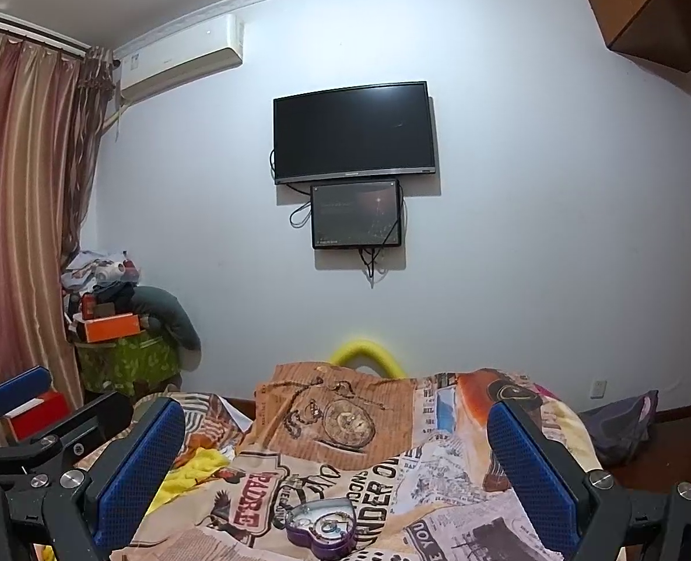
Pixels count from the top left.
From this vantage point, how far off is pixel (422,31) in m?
1.47
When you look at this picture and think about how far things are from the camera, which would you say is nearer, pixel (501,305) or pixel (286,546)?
pixel (286,546)
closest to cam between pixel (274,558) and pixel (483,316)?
pixel (274,558)
